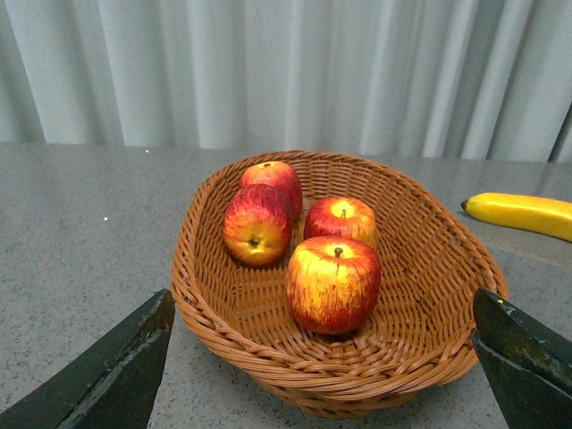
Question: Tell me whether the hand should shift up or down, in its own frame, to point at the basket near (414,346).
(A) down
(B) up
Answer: A

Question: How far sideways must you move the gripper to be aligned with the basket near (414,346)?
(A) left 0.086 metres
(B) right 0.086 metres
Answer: B

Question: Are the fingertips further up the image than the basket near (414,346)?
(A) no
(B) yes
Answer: B

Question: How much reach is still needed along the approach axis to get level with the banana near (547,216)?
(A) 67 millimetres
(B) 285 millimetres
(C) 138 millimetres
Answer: B

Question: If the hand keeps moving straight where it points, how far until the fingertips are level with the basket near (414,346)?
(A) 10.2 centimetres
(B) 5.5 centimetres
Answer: A

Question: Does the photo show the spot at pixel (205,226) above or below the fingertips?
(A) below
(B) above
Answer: B

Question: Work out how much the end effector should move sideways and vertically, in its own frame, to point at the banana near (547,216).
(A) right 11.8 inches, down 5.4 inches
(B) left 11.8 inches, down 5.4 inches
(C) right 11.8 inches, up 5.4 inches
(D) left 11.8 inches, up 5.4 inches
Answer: A

